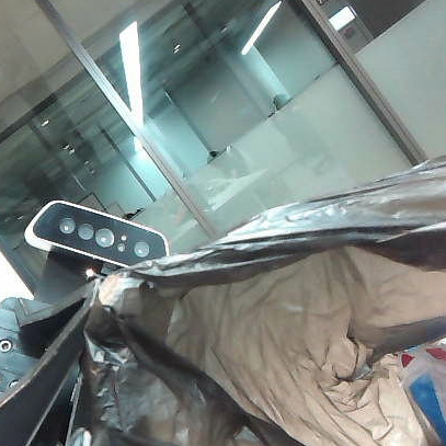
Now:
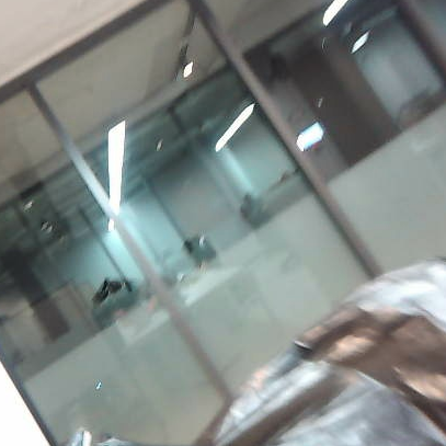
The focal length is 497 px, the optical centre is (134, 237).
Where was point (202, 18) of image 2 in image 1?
out of view
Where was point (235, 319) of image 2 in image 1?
hidden
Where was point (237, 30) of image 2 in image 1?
out of view
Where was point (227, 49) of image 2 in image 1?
out of view
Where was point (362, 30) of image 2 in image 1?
out of view
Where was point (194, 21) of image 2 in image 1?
out of view
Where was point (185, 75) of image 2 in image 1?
out of view
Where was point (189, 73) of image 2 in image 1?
out of view
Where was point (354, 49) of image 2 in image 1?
out of view
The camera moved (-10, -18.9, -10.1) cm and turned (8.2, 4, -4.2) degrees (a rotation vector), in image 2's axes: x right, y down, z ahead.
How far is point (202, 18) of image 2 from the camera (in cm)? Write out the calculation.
In image 1: out of view, so can't triangulate
Depth ≈ 303.0 cm
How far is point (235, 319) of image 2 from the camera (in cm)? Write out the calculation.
In image 1: hidden, so can't triangulate
Depth ≈ 284.7 cm
